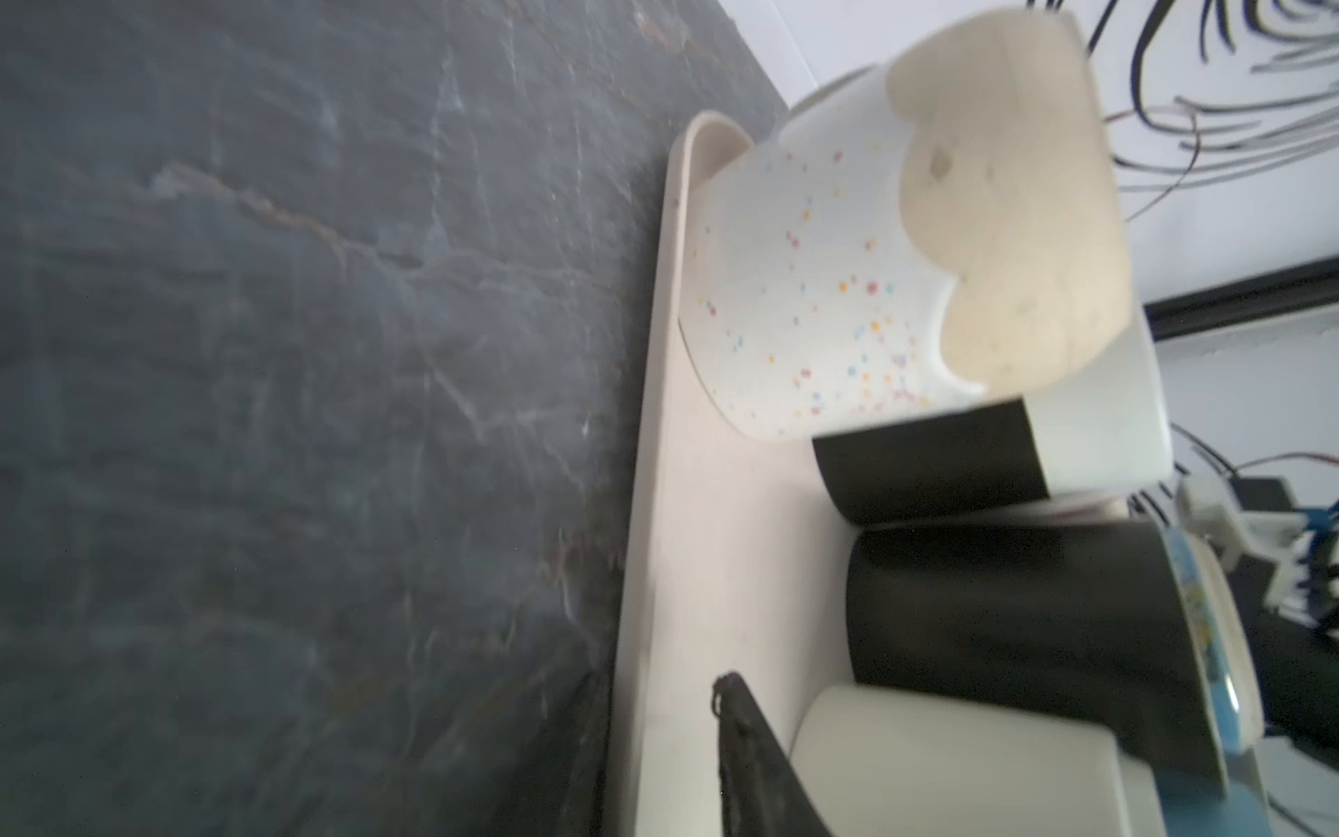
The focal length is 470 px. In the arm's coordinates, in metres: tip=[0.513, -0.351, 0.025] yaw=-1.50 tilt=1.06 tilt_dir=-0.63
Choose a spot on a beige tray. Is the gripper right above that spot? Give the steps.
Beige tray: at (741, 538)
Spot straight below the gripper: (657, 696)
Offset right in the image: about 0.048 m
Offset up in the image: about 0.031 m
Image right, in the arm's axes = (cos(yaw), sin(yaw)) = (cos(-1.50), sin(-1.50)) = (0.071, -0.997)
Image up, in the arm's axes = (-sin(yaw), cos(yaw)) = (0.997, 0.071)
Move = offset right * image right + offset up * image up = 0.048 * (0.071, -0.997) + 0.031 * (0.997, 0.071) = (0.034, -0.046) m
New position = tip + move = (0.513, -0.351) + (0.034, -0.046) = (0.547, -0.397) m
Length of the move = sqrt(0.034^2 + (-0.046)^2) = 0.057 m
Lined up (within 0.02 m)? 0.057 >= 0.02, so no
